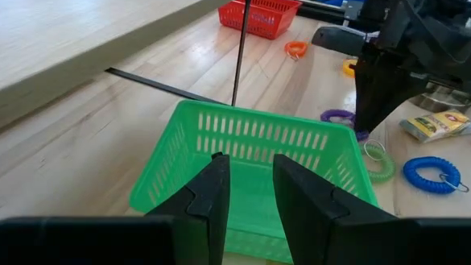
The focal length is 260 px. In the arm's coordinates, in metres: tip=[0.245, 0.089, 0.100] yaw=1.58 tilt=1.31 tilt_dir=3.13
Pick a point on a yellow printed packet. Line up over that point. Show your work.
Yellow printed packet: pixel (444, 124)
Spot straight below the gripper: below the image
Error right in the image: about 0.258 m
Error up in the image: about 0.177 m
Image right, in the arm's axes = (cos(yaw), sin(yaw)) = (cos(1.58), sin(1.58)) = (-0.009, 1.000)
Image up, in the arm's axes = (-sin(yaw), cos(yaw)) = (-1.000, -0.009)
Move = error right * image right + error up * image up = 0.258 * (-0.009, 1.000) + 0.177 * (-1.000, -0.009) = (-0.179, 0.256) m
Goal = tip + move = (0.245, 0.089) + (-0.179, 0.256) = (0.066, 0.345) m
Length of the move = sqrt((-0.179)^2 + 0.256^2) = 0.312 m
Lined up to begin with (within 0.02 m)? 0.312 >= 0.02, so no
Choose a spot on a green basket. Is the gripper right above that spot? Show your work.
Green basket: pixel (209, 128)
Spot straight below the gripper: below the image
Error right in the image: about -0.024 m
Error up in the image: about 0.118 m
Image right, in the arm's axes = (cos(yaw), sin(yaw)) = (cos(1.58), sin(1.58)) = (-0.009, 1.000)
Image up, in the arm's axes = (-sin(yaw), cos(yaw)) = (-1.000, -0.009)
Move = error right * image right + error up * image up = -0.024 * (-0.009, 1.000) + 0.118 * (-1.000, -0.009) = (-0.118, -0.025) m
Goal = tip + move = (0.245, 0.089) + (-0.118, -0.025) = (0.127, 0.064) m
Length of the move = sqrt((-0.118)^2 + (-0.025)^2) = 0.121 m
Lined up (within 0.02 m)? 0.121 >= 0.02, so no
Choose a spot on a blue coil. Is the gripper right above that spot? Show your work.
Blue coil: pixel (430, 161)
Spot straight below the gripper: below the image
Error right in the image: about 0.214 m
Error up in the image: about 0.126 m
Image right, in the arm's axes = (cos(yaw), sin(yaw)) = (cos(1.58), sin(1.58)) = (-0.009, 1.000)
Image up, in the arm's axes = (-sin(yaw), cos(yaw)) = (-1.000, -0.009)
Move = error right * image right + error up * image up = 0.214 * (-0.009, 1.000) + 0.126 * (-1.000, -0.009) = (-0.128, 0.213) m
Goal = tip + move = (0.245, 0.089) + (-0.128, 0.213) = (0.117, 0.302) m
Length of the move = sqrt((-0.128)^2 + 0.213^2) = 0.249 m
Lined up (within 0.02 m)? 0.249 >= 0.02, so no
